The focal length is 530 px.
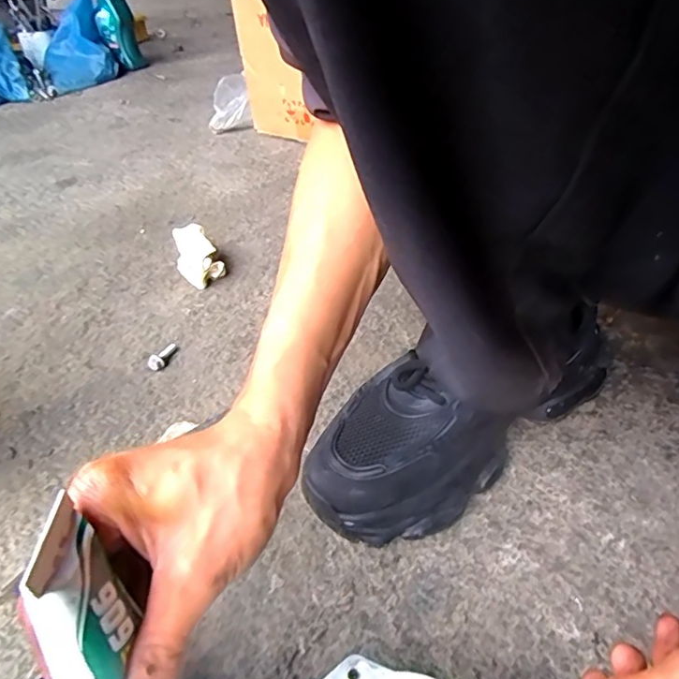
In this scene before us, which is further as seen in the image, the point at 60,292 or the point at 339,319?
the point at 60,292

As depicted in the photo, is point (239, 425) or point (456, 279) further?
point (239, 425)

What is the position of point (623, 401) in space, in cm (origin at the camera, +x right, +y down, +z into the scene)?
(24.3, 5.2, 44.4)

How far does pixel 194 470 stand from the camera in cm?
24.0

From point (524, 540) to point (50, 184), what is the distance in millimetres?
950

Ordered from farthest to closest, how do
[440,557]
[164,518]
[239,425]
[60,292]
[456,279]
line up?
[60,292]
[440,557]
[239,425]
[164,518]
[456,279]

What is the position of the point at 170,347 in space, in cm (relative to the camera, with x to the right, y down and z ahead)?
(-17.2, 0.7, 55.7)

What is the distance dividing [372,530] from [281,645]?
0.08 meters

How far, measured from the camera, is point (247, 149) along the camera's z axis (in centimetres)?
98.8

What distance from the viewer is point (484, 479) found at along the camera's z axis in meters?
0.39

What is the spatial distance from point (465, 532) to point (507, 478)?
0.06 m

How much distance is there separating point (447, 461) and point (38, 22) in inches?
66.73

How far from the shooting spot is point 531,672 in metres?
0.31

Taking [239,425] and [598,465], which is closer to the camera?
[239,425]

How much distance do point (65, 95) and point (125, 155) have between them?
56.1 cm

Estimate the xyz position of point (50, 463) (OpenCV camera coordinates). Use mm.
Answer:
(-239, 101, 464)

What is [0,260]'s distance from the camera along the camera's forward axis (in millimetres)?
743

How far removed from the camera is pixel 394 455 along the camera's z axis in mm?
348

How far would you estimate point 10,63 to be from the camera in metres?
1.35

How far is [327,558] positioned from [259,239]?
0.46 meters

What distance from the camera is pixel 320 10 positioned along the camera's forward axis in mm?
103

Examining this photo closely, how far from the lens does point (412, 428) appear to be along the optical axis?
0.35 metres

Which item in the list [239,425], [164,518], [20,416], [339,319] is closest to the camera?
[164,518]
